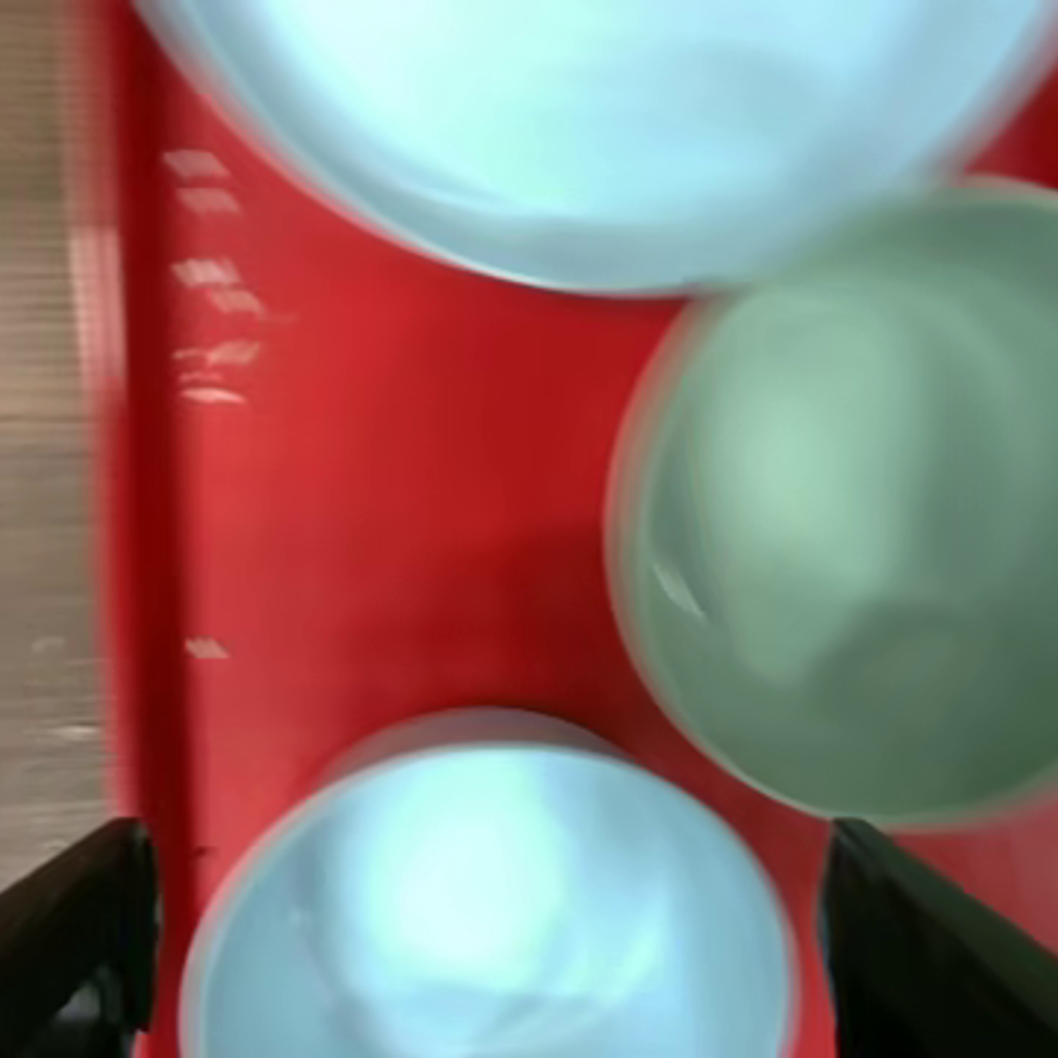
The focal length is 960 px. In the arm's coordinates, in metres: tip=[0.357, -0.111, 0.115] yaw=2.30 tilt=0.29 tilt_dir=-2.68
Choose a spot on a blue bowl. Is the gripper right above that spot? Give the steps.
Blue bowl: at (495, 880)
Going straight down, the gripper lands at: (448, 586)
Gap right in the image ≈ 0.012 m
Gap up in the image ≈ -0.072 m
Image right, in the arm's axes = (cos(yaw), sin(yaw)) = (cos(2.30), sin(2.30)) = (-0.666, 0.746)
Image up, in the arm's axes = (-sin(yaw), cos(yaw)) = (-0.746, -0.666)
Move = gap right · image right + gap up · image up = 0.012 · (-0.666, 0.746) + (-0.072) · (-0.746, -0.666) = (0.046, 0.057) m
Goal = tip + move = (0.357, -0.111) + (0.046, 0.057) = (0.403, -0.054) m
Distance to move = √(0.046² + 0.057²) = 0.073 m
Lined up (within 0.02 m)? 0.073 ≥ 0.02, so no
